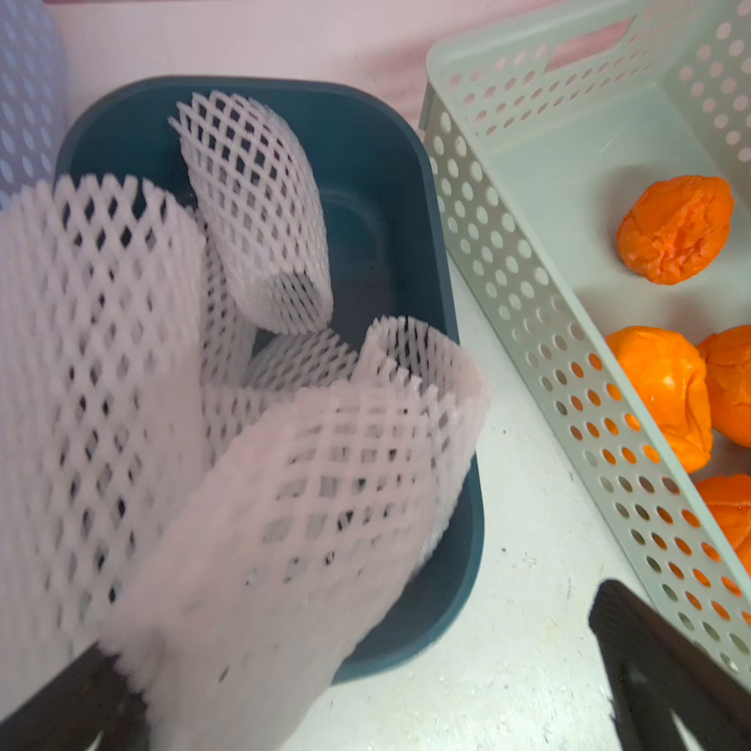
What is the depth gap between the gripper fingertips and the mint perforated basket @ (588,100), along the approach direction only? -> 29.4 cm
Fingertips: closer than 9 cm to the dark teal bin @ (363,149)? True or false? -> False
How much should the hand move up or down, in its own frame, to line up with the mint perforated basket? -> Up: 11.3 cm
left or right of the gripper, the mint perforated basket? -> Right
